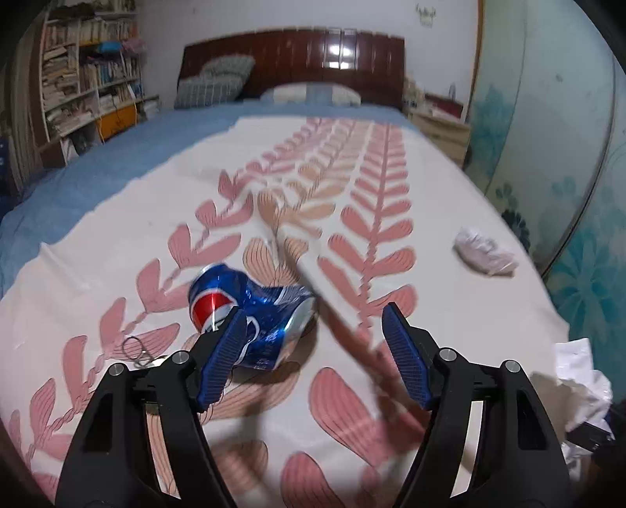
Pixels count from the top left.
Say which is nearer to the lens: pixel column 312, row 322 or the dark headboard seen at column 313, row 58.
Going with pixel column 312, row 322.
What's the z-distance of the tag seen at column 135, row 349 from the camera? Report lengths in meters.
0.16 m.
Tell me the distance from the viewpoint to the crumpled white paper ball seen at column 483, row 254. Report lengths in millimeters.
Depth: 224 mm.
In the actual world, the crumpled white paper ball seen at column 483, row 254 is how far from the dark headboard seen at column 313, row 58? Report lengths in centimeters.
Looks like 173 cm.
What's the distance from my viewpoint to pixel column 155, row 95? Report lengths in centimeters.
Around 151 cm.
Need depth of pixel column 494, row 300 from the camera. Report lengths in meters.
Its depth is about 0.20 m.
